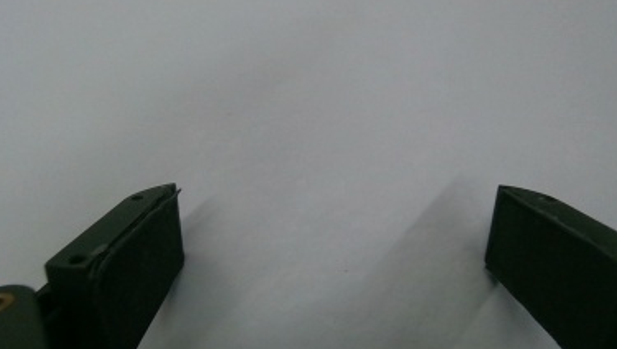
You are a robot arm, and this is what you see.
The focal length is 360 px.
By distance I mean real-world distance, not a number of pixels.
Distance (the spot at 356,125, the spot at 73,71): 100 mm
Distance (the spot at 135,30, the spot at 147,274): 101 mm
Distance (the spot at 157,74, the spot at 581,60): 153 mm
